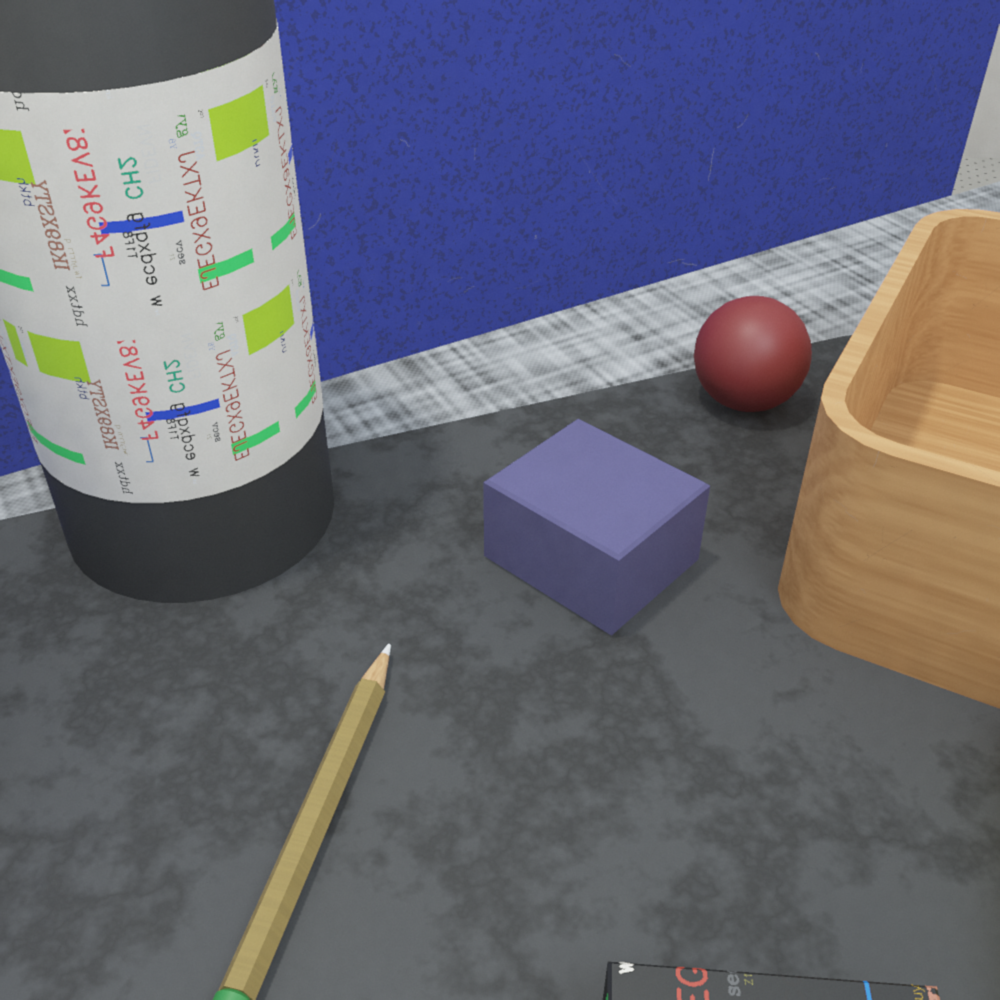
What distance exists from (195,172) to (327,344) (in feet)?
1.831

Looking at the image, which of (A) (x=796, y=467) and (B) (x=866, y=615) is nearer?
(B) (x=866, y=615)

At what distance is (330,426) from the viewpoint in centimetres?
40.8

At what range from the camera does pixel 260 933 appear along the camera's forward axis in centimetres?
24.4

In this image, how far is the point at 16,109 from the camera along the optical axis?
0.240 m

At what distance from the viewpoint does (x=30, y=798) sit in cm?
28.1

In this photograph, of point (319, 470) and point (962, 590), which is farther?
point (319, 470)

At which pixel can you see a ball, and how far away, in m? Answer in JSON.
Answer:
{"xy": [752, 353], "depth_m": 0.386}

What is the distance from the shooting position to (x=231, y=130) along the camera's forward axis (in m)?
0.261

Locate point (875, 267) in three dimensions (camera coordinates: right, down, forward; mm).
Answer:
(174, -108, 507)

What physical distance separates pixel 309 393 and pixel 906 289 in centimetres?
19.7

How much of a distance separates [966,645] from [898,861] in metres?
0.065

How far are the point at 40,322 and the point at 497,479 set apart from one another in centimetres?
13.3

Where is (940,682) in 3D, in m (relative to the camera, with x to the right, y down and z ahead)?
(0.125, 0.052, 0.310)

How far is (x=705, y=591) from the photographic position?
0.340m

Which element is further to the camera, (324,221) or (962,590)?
(324,221)

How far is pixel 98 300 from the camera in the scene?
0.269 m

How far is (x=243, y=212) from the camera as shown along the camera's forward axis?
274 mm
